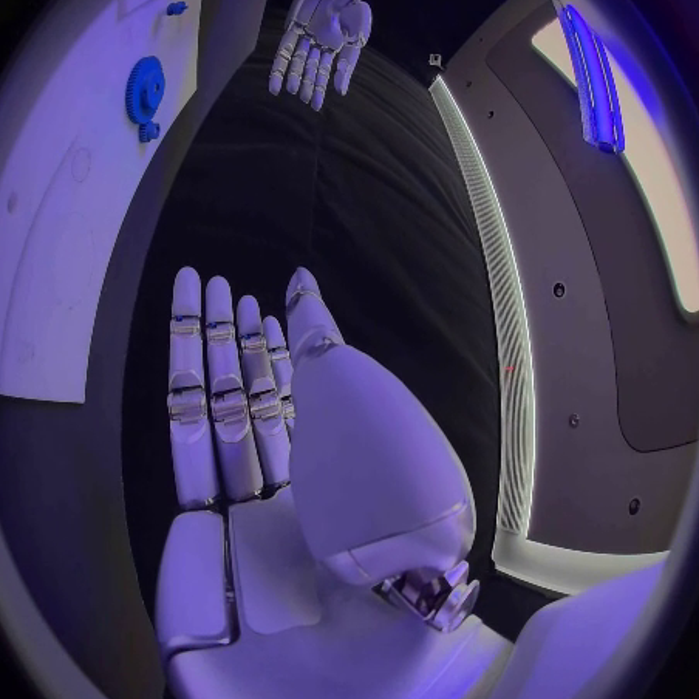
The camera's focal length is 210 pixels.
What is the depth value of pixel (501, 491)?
Around 100.6 cm.
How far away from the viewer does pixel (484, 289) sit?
Looks like 124.1 cm.
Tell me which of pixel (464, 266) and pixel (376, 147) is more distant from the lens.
I'd go with pixel (464, 266).
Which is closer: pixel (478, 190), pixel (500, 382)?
It's pixel (500, 382).
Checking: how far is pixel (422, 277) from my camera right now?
Roughly 91.9 cm from the viewpoint.
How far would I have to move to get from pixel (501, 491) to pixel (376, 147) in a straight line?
177.2 cm
